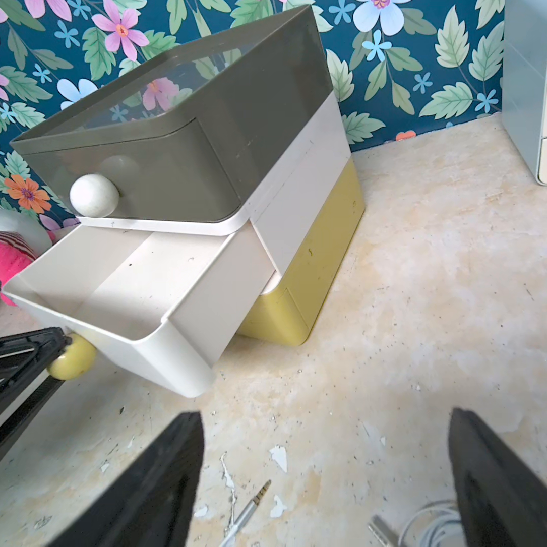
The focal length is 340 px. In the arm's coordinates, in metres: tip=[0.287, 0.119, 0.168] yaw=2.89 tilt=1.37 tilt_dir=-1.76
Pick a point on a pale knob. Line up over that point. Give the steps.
Pale knob: pixel (94, 195)
Where the gripper would land: below the image
Error right in the image ≈ -0.152 m
Error up in the image ≈ 0.152 m
Image right, in the arm's axes = (cos(yaw), sin(yaw)) = (cos(2.89), sin(2.89)) = (-0.969, 0.249)
Image up, in the arm's axes = (-sin(yaw), cos(yaw)) = (-0.249, -0.969)
Move = error right × image right + error up × image up = -0.152 × (-0.969, 0.249) + 0.152 × (-0.249, -0.969) = (0.109, -0.185) m
New position = tip + move = (0.287, 0.119) + (0.109, -0.185) = (0.396, -0.066) m
Length of the move = √(0.109² + (-0.185)²) = 0.215 m
Lined up to begin with (within 0.02 m)? 0.215 ≥ 0.02, so no
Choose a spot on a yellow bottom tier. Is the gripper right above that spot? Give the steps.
Yellow bottom tier: pixel (282, 316)
Where the gripper would land: below the image
Error right in the image ≈ -0.069 m
Error up in the image ≈ 0.141 m
Image right, in the arm's axes = (cos(yaw), sin(yaw)) = (cos(2.89), sin(2.89)) = (-0.969, 0.249)
Image up, in the arm's axes = (-sin(yaw), cos(yaw)) = (-0.249, -0.969)
Move = error right × image right + error up × image up = -0.069 × (-0.969, 0.249) + 0.141 × (-0.249, -0.969) = (0.032, -0.154) m
New position = tip + move = (0.287, 0.119) + (0.032, -0.154) = (0.319, -0.035) m
Length of the move = √(0.032² + (-0.154)²) = 0.157 m
Lined up (within 0.02 m)? 0.157 ≥ 0.02, so no
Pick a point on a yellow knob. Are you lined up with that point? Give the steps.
Yellow knob: pixel (76, 359)
Where the gripper would land: below the image
Error right in the image ≈ -0.186 m
Error up in the image ≈ 0.086 m
Image right, in the arm's axes = (cos(yaw), sin(yaw)) = (cos(2.89), sin(2.89)) = (-0.969, 0.249)
Image up, in the arm's axes = (-sin(yaw), cos(yaw)) = (-0.249, -0.969)
Move = error right × image right + error up × image up = -0.186 × (-0.969, 0.249) + 0.086 × (-0.249, -0.969) = (0.159, -0.130) m
New position = tip + move = (0.287, 0.119) + (0.159, -0.130) = (0.446, -0.011) m
Length of the move = √(0.159² + (-0.130)²) = 0.205 m
Lined up (within 0.02 m)? 0.205 ≥ 0.02, so no
